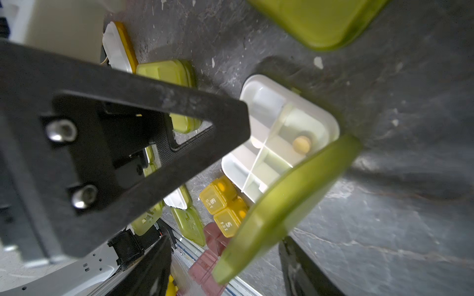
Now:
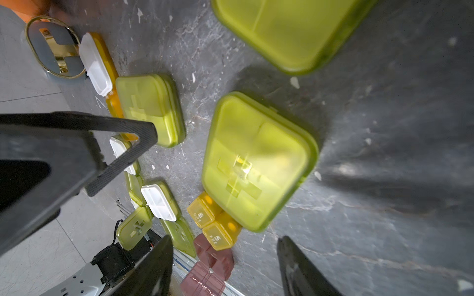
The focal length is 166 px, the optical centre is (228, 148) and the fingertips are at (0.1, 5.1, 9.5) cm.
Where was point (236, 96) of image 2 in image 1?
[258, 78]
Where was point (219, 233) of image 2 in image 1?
[230, 219]
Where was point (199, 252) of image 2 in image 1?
[209, 240]
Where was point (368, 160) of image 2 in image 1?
[394, 143]
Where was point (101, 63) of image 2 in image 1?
[123, 51]
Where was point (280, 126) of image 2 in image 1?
[302, 107]
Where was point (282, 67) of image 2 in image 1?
[308, 43]
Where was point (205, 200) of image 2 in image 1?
[217, 186]
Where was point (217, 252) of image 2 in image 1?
[227, 239]
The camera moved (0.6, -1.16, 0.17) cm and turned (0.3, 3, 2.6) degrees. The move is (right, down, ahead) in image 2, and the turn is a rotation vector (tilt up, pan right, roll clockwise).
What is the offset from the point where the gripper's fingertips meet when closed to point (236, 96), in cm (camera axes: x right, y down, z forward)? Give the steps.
Same point in image 1: (258, 78)
Lens distortion: small, but non-square pixels can throw off triangulation
Estimated depth ≈ 10.5 cm
Right of the camera ≈ 0.5 cm
Down from the camera ≈ -3.1 cm
Offset = (right, down, depth) − fingertips = (0.5, -3.1, 10.5) − (0.1, 5.1, 9.5) = (0.4, -8.2, 1.0) cm
Between the fingers? no
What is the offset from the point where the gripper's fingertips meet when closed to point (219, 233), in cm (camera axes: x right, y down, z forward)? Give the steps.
Same point in image 1: (230, 219)
Lens distortion: small, but non-square pixels can throw off triangulation
Estimated depth ≈ 17.4 cm
Right of the camera ≈ -1.0 cm
Down from the camera ≈ 8.3 cm
Offset = (right, down, depth) − fingertips = (-1.0, 8.3, 17.4) − (0.1, 5.1, 9.5) = (-1.1, 3.2, 7.9) cm
Between the fingers? no
